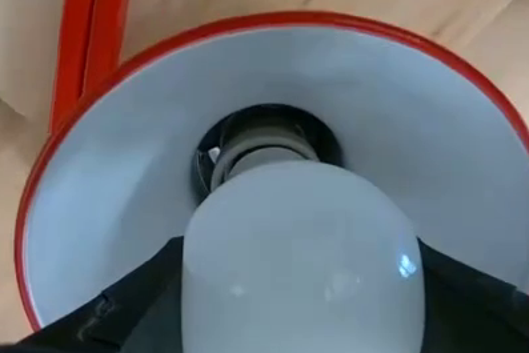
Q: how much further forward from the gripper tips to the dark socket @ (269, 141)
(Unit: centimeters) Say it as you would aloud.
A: Two centimetres.
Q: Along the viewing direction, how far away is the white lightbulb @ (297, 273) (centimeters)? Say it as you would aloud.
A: Eight centimetres.
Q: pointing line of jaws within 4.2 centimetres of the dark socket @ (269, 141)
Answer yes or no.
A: Yes.
